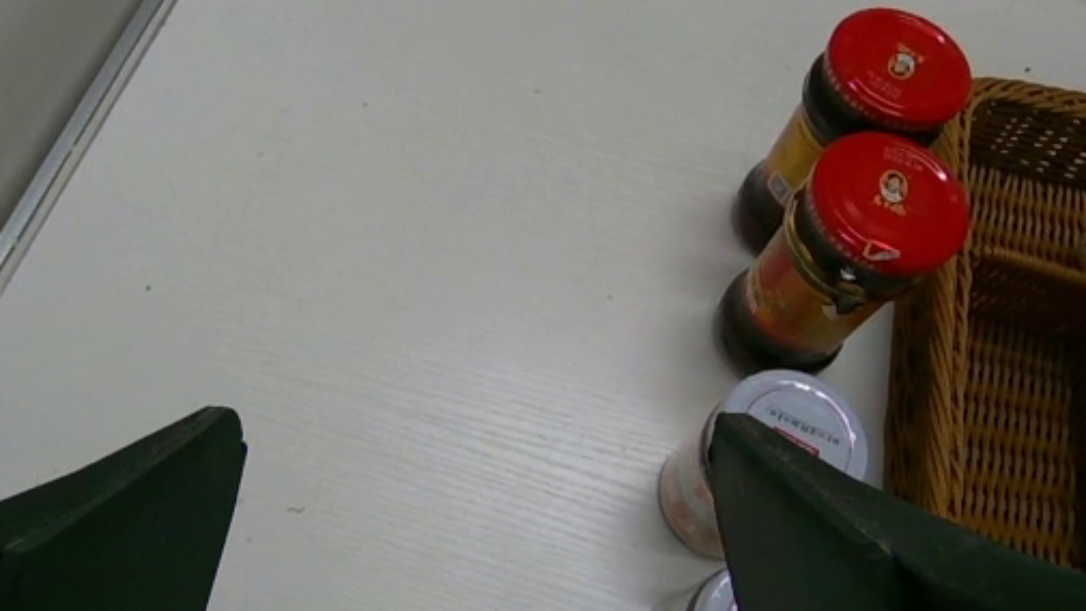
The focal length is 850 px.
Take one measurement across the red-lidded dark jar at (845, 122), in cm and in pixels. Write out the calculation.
Actual size ≈ 14.6 cm
Edges: (739, 229), (939, 29)
Size in pixels = √((939 − 739)² + (229 − 29)²) = 283 px
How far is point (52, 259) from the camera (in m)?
0.441
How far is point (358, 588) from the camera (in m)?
0.385
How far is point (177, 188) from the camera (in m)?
0.464
